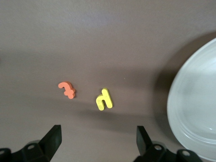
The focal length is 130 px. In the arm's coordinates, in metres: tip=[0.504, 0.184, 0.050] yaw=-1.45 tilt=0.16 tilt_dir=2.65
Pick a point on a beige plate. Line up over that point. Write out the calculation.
Beige plate: at (194, 111)
Going straight down, the gripper lands at: (105, 108)
Offset right in the picture ≈ 0.141 m
Offset up in the picture ≈ 0.001 m
Picture right, in the arm's axes = (cos(yaw), sin(yaw)) = (cos(-1.45), sin(-1.45)) = (0.121, -0.993)
Picture up, in the arm's axes = (-sin(yaw), cos(yaw)) = (0.993, 0.121)
Move = offset right × picture right + offset up × picture up = 0.141 × (0.121, -0.993) + 0.001 × (0.993, 0.121) = (0.018, -0.140) m
Target = tip + move = (0.504, 0.184) + (0.018, -0.140) = (0.522, 0.044) m
Length of the move = √(0.018² + (-0.140)²) = 0.141 m
Lined up already (within 0.02 m)? 0.141 ≥ 0.02, so no
